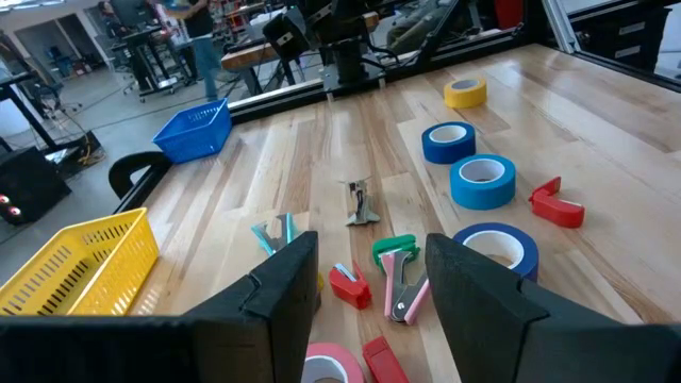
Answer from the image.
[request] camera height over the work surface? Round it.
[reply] 23 centimeters
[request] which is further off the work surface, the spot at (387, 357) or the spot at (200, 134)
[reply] the spot at (200, 134)
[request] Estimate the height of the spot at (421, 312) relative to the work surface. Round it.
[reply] 0 centimeters
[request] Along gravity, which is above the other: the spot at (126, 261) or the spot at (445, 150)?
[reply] the spot at (126, 261)
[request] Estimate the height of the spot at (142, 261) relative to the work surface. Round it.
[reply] 2 centimeters
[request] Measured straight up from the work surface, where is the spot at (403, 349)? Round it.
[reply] 0 centimeters
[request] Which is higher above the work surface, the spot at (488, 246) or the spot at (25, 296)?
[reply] the spot at (25, 296)
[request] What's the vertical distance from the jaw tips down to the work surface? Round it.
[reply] 15 centimeters
